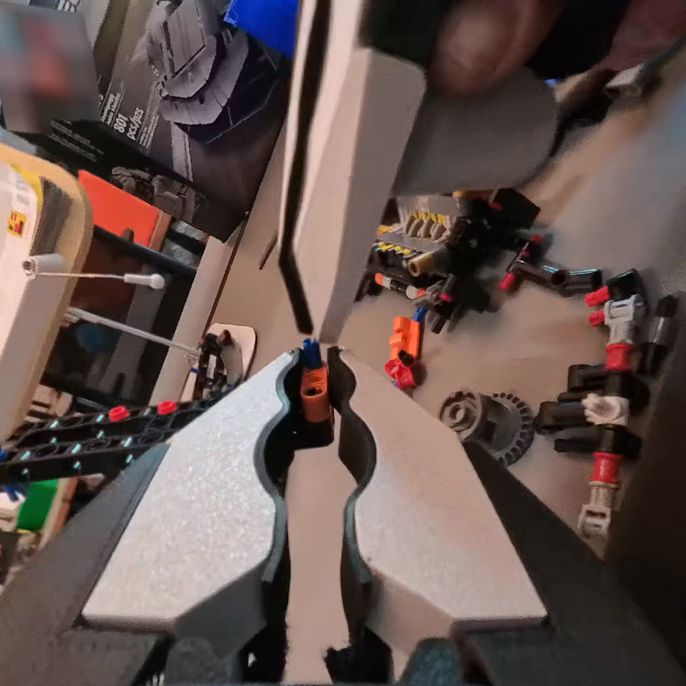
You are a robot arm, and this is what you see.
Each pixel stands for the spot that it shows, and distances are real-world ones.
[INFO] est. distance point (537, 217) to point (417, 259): 2.1 in.
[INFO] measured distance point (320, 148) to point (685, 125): 5.3 in.
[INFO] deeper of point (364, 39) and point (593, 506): Point (593, 506).
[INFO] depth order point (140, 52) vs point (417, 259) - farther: Point (140, 52).
